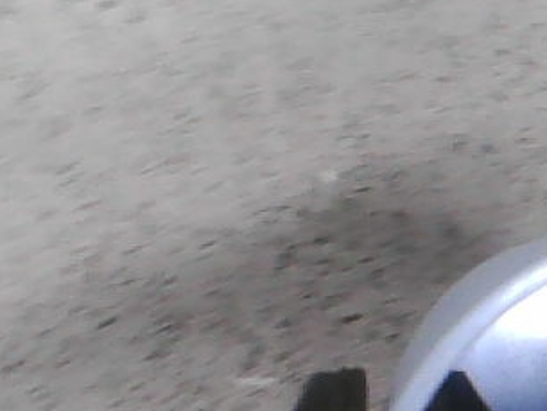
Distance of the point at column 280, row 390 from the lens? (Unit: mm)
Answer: The depth is 233 millimeters.
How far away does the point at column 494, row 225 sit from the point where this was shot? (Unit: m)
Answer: I'd estimate 0.238 meters.
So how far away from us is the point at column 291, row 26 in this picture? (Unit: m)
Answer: Somewhere near 0.252 meters.
